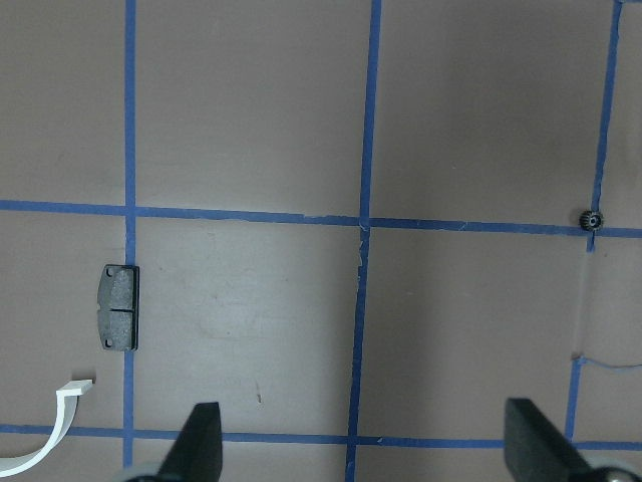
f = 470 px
1. Estimate how far from the lens the spot at column 119, row 73 is. Report lengths in centimeters.
45.5 centimetres
2. I need to know which of the spot at column 170, row 24 and the spot at column 233, row 463 is farther from the camera.
the spot at column 233, row 463
3. Give me the depth of the spot at column 558, row 48. Report lengths in centimeters.
46.4 centimetres
4. Tell me the distance between the camera and the spot at column 337, row 268. Report lengths in centimeters.
49.6 centimetres
5. Does the spot at column 509, row 116 sit beyond the 29 centimetres mark from the camera?
yes
6. i need the depth for the spot at column 351, row 371
Report lengths in centimeters.
51.6 centimetres
7. How far do you reckon the spot at column 351, row 371 is from the spot at column 119, row 73 in centimeters?
38.6 centimetres
